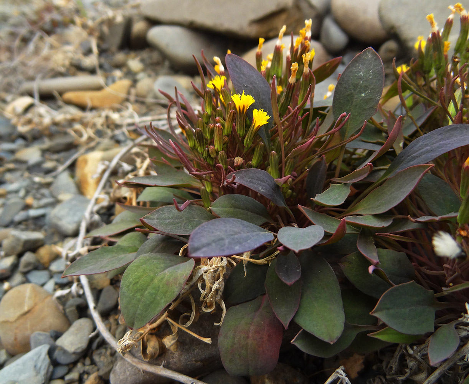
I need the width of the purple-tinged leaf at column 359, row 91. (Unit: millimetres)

16

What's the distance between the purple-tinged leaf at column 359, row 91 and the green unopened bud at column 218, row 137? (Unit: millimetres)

53

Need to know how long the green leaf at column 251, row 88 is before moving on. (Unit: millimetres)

36

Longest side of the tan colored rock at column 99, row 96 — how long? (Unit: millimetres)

52

